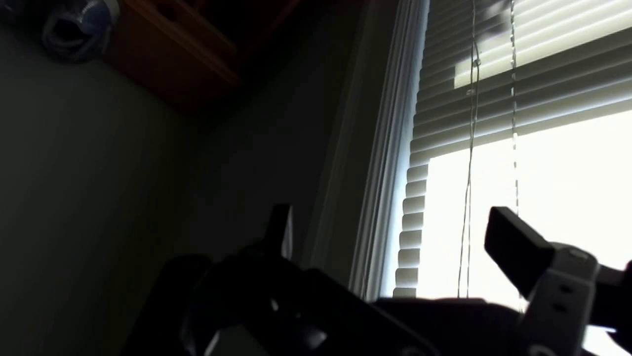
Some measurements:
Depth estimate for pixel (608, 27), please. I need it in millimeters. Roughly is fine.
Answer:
376mm
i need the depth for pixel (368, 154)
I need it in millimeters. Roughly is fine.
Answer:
484mm
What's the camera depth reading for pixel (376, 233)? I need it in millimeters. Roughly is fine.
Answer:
428mm
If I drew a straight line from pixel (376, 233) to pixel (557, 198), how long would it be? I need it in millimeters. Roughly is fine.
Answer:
184mm
